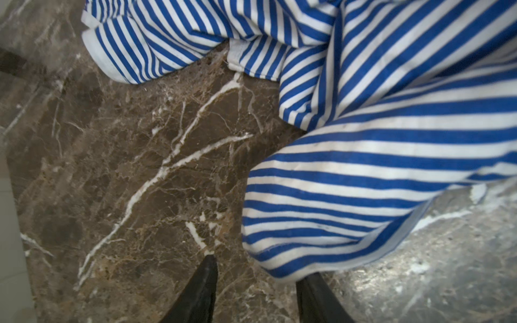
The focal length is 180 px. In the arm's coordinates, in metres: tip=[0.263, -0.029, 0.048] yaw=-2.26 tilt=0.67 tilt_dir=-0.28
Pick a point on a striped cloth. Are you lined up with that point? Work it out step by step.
Striped cloth: pixel (395, 75)
Where the gripper would land if it went straight down: (273, 240)
Error right in the picture ≈ 0.065 m
Error up in the picture ≈ 0.080 m
Picture right, in the arm's axes = (cos(yaw), sin(yaw)) = (cos(-2.26), sin(-2.26)) = (-0.636, -0.772)
Picture up, in the arm's axes = (-sin(yaw), cos(yaw)) = (0.772, -0.636)
Move = error right × picture right + error up × picture up = 0.065 × (-0.636, -0.772) + 0.080 × (0.772, -0.636) = (0.020, -0.101) m
Target = tip + move = (0.263, -0.029) + (0.020, -0.101) = (0.283, -0.130) m
Distance to move = √(0.020² + (-0.101)²) = 0.103 m
Lined up (within 0.02 m)? 0.103 ≥ 0.02, so no
